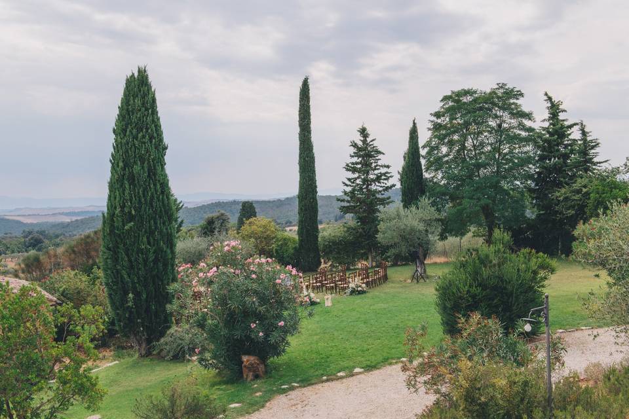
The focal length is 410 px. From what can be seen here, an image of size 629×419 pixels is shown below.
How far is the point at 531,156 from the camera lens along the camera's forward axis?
2575 cm

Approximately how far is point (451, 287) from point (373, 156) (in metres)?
20.6

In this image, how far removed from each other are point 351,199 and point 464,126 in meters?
8.84

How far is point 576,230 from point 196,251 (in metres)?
21.2

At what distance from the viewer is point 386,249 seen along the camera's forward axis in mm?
27516

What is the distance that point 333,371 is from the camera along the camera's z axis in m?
8.85

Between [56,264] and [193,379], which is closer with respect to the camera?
[193,379]

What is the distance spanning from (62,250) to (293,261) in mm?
14039

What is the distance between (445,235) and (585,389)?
74.6 ft

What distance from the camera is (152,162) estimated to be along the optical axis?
12.2 m

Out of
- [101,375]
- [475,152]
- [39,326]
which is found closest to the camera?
[39,326]

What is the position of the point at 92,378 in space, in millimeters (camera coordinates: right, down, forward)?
(-2892, 2194, 5328)

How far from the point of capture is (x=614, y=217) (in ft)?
24.3

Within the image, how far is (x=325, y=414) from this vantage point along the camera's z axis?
6.90 meters

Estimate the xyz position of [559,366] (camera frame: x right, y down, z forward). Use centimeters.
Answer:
(377, 243, 631)

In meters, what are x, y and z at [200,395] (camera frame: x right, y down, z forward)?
(-1.78, 2.90, 6.41)

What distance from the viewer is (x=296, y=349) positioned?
35.5 ft

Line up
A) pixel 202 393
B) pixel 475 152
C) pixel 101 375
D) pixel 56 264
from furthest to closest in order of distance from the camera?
pixel 475 152
pixel 56 264
pixel 101 375
pixel 202 393

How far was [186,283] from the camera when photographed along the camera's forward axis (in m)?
9.41

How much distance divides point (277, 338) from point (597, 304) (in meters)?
5.88

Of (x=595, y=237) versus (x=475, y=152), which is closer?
(x=595, y=237)

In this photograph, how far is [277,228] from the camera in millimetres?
32094

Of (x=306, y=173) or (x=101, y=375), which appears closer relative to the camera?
(x=101, y=375)
